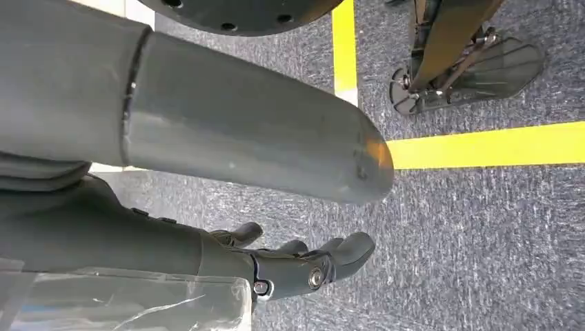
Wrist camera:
<question>Find the depth of the spot at (539, 51). Reply in plain English.</question>
<answer>447 mm.</answer>
<question>the spot at (451, 117) or the spot at (371, 218) nearer to camera
Reply in plain English.</question>
<answer>Should be the spot at (451, 117).</answer>
<question>What's the camera depth reading for the spot at (517, 78)? Reply in plain English.</question>
<answer>The camera is 461 mm from the spot at (517, 78).</answer>
<question>Is the distance from the camera to the spot at (477, 37) smaller than the distance from the camera to the spot at (459, 146)? Answer yes or no.</question>
<answer>yes</answer>
